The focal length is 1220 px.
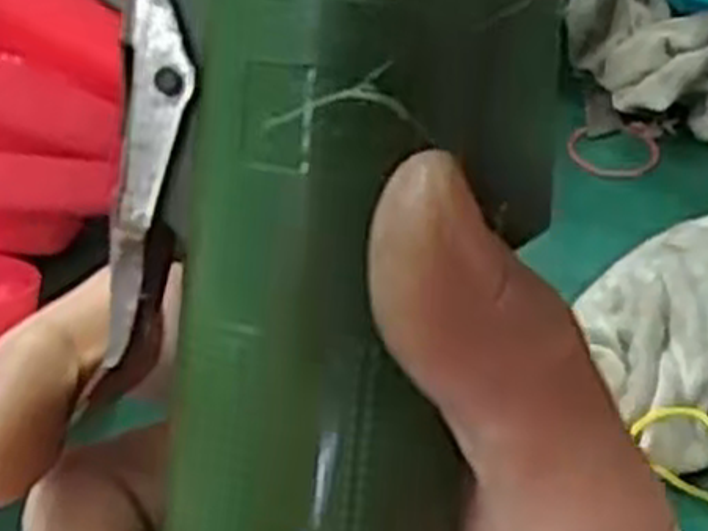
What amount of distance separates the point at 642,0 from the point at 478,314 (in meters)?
0.512

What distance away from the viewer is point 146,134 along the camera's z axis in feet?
0.525

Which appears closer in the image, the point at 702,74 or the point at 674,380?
the point at 674,380

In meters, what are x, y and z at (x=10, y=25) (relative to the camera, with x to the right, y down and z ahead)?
(-0.111, -0.077, 0.393)

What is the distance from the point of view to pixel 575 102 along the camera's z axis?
24.18 inches

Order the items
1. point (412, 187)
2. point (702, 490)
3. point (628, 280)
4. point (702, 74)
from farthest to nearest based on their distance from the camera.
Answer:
point (702, 74) → point (628, 280) → point (702, 490) → point (412, 187)

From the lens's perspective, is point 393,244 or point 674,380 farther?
point 674,380

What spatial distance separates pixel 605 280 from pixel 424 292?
37.3 cm

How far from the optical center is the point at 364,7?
14.4 centimetres

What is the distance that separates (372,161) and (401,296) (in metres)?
0.020

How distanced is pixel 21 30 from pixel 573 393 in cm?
29.7

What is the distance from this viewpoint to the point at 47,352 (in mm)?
172

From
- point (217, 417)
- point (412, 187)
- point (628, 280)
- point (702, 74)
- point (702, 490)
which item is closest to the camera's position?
point (412, 187)

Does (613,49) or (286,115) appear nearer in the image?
(286,115)

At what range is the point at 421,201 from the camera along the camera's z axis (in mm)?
136

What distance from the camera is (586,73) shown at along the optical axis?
63.0 cm

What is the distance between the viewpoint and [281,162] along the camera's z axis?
0.149 meters

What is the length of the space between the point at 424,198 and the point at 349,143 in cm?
1.5

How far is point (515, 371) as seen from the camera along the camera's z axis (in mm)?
142

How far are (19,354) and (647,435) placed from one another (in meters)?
0.295

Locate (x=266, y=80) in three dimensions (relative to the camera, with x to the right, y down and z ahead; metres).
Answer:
(-0.011, -0.022, 0.148)

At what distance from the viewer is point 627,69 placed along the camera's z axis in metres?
0.599

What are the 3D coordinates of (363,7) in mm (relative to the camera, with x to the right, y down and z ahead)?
(1, -31, 144)
